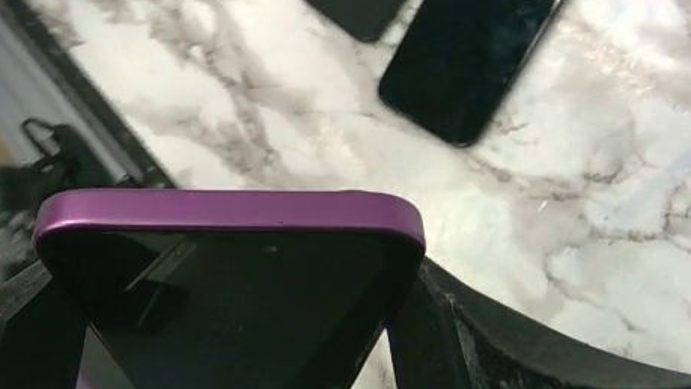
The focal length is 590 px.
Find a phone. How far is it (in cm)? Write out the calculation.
Pixel: (231, 300)
Opposite edges: (75, 298), (400, 302)
Span in the image = sqrt((400 - 75)**2 + (302 - 298)**2) = 325 px
Real span ~ 6.8 cm
Depth = focal length * real span / span in the image = 590 * 6.8 / 325 = 12.3 cm
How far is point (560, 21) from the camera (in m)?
0.317
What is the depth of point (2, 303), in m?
0.103
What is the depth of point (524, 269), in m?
0.330
